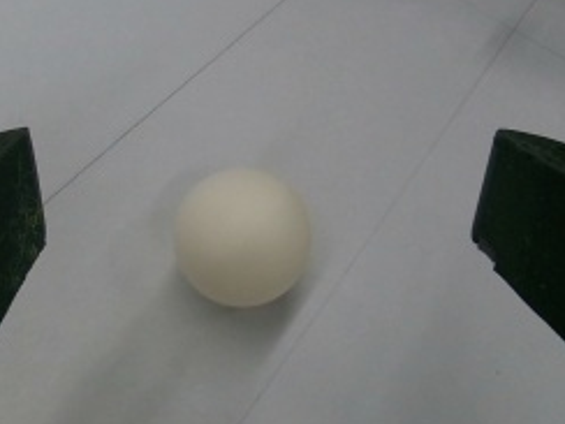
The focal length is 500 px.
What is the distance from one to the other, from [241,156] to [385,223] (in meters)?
0.057

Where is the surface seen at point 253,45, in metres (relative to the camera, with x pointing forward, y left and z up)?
(0.213, 0.013, 0.072)

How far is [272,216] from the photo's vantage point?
136 millimetres

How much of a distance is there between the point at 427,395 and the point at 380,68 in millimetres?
134

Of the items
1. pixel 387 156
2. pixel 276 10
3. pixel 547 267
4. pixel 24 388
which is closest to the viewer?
pixel 547 267

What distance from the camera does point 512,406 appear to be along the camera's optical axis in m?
0.165

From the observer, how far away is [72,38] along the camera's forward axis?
7.56 inches

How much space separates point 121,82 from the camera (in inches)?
7.38

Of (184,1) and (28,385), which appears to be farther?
(184,1)

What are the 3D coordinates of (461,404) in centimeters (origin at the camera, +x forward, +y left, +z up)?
(16.2, -5.4, -5.9)

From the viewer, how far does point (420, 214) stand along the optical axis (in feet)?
0.627

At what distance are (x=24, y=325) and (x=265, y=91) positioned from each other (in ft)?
0.405

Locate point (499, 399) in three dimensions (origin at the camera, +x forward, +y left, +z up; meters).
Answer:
(0.165, -0.066, -0.058)

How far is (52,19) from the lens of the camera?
0.194 metres

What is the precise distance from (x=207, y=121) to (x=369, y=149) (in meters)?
0.064

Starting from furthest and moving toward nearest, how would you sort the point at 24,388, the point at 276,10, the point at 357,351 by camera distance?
the point at 276,10
the point at 357,351
the point at 24,388

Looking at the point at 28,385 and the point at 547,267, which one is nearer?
the point at 547,267

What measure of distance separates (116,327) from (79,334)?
0.011 m

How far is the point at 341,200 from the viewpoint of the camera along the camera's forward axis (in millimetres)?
186

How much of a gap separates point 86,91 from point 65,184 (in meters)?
0.041

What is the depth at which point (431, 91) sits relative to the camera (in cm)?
22.3

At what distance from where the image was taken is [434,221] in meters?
0.191

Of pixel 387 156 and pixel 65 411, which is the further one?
pixel 387 156
